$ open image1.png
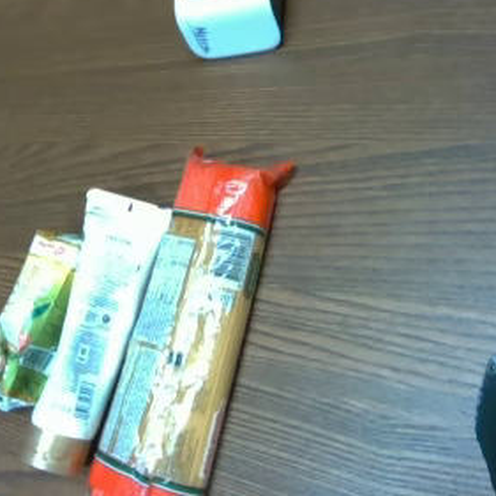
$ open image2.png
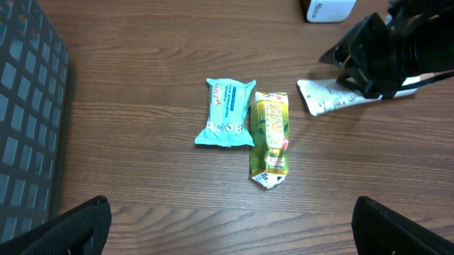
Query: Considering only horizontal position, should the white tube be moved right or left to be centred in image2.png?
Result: left
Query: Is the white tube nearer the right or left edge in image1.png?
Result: left
